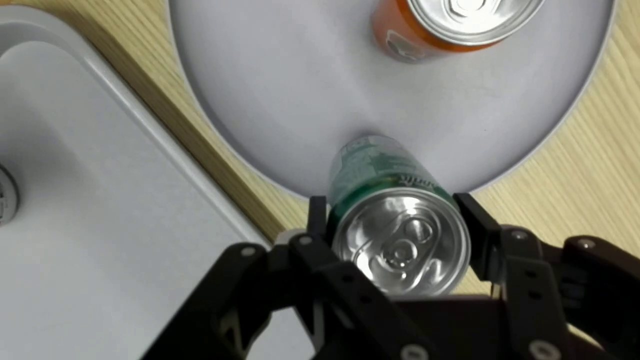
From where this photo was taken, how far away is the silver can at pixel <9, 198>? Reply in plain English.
25.9 centimetres or so.
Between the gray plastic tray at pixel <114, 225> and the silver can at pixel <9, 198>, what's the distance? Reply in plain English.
Best guess: 7.1 centimetres.
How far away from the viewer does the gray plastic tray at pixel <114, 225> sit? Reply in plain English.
The depth is 27.3 centimetres.
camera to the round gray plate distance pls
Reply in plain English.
Depth: 24.3 centimetres.
